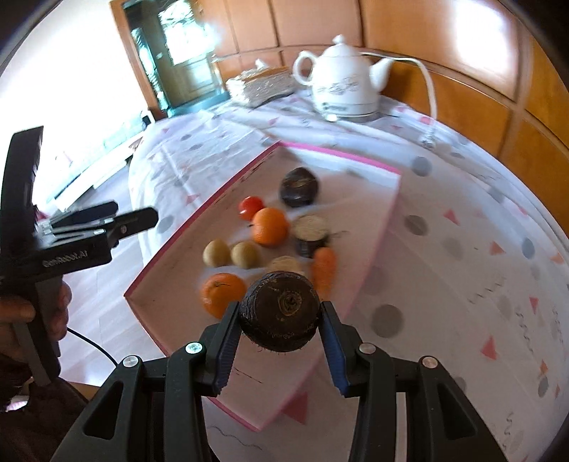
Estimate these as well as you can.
How much greater is the camera distance to point (x=427, y=314) than to point (x=250, y=435)? -> About 1.3 inches.
Which one's nearer, point (x=428, y=150) or point (x=205, y=267)? -> Point (x=205, y=267).
Which one's nearer, point (x=405, y=99) or point (x=407, y=233)? -> Point (x=407, y=233).
Measure how far point (x=428, y=150) and point (x=405, y=99) are from each other. -> About 7.4 inches.
the depth at point (x=224, y=72)? -> About 40.3 inches.
